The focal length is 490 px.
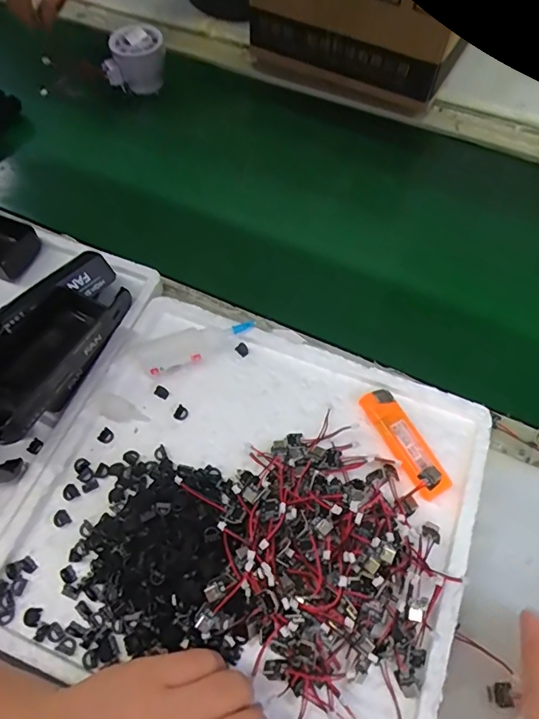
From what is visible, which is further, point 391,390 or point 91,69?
point 91,69

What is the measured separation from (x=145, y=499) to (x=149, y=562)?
40mm

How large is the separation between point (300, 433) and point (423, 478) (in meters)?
0.087

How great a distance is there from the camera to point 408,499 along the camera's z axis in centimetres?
32.3

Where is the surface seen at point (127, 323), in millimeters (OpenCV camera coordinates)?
(-112, -28, 387)

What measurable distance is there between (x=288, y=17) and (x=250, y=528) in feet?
1.710

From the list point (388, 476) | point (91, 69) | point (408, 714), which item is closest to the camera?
point (408, 714)

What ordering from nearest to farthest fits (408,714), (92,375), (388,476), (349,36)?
(408,714) → (388,476) → (92,375) → (349,36)

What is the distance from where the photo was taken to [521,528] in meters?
0.346

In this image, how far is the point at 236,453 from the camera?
0.341 metres

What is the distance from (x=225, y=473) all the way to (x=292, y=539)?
6.6 cm

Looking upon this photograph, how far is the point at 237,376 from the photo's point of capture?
1.211 ft

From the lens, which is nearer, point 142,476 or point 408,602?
point 408,602

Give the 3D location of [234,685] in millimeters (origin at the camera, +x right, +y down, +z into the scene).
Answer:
(-17, 161, 243)

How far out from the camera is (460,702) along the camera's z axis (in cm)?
28.9

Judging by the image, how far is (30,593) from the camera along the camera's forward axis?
0.299 meters

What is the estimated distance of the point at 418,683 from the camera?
273 millimetres

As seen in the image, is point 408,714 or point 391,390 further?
point 391,390

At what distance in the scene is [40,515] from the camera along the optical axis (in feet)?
1.039

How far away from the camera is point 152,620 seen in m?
0.287

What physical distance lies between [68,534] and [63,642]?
0.061 m

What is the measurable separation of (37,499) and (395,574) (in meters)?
0.230

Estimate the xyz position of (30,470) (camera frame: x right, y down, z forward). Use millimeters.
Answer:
(-161, 75, 329)
